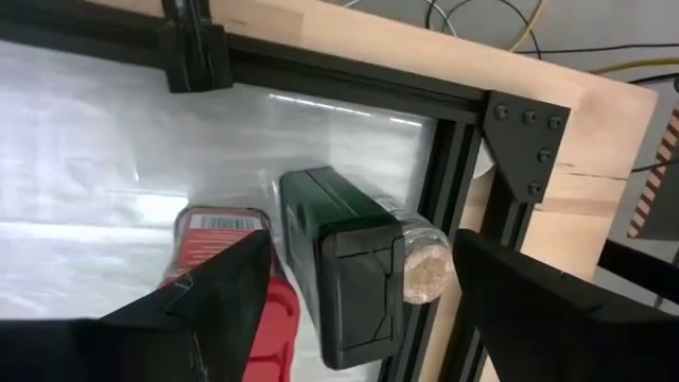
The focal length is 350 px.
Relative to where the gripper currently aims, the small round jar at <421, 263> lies 2.7 centimetres to the right and 2.8 centimetres down.
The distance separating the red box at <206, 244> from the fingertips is 7.0 centimetres.
